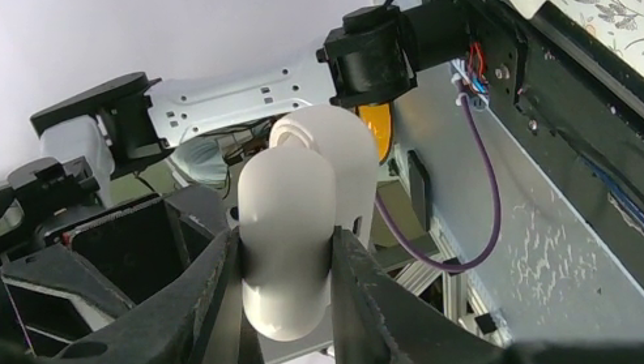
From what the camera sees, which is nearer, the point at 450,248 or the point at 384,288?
the point at 384,288

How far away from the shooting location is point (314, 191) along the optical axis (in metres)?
0.130

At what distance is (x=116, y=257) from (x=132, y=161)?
383 mm

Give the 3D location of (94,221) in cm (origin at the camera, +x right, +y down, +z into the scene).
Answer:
(-8.9, 1.5, 21.7)

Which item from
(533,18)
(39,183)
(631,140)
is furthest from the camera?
(533,18)

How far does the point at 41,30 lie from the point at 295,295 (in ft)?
2.479

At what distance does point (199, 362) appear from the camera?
74 mm

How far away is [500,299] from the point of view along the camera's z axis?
0.784 m

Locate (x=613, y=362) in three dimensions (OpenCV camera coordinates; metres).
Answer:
(0.017, 0.010, 0.034)

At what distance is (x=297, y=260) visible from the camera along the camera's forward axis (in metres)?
0.136

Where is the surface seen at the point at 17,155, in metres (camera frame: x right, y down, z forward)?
(-0.490, -0.042, 0.876)

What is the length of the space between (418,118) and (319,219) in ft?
2.480

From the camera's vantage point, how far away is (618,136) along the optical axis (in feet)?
1.331

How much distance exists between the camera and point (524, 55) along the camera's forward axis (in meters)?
0.489

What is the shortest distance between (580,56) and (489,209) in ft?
1.041

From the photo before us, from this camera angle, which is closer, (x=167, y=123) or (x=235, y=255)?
(x=235, y=255)

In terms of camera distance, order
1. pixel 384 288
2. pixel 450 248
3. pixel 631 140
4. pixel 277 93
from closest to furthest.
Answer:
pixel 384 288 < pixel 631 140 < pixel 277 93 < pixel 450 248

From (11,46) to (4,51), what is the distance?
0.013 meters

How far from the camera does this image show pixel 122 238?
220 millimetres

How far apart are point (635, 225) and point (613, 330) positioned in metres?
0.138

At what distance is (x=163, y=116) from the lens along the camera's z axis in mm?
564

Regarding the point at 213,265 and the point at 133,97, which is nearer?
the point at 213,265

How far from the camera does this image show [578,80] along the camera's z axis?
42.7cm
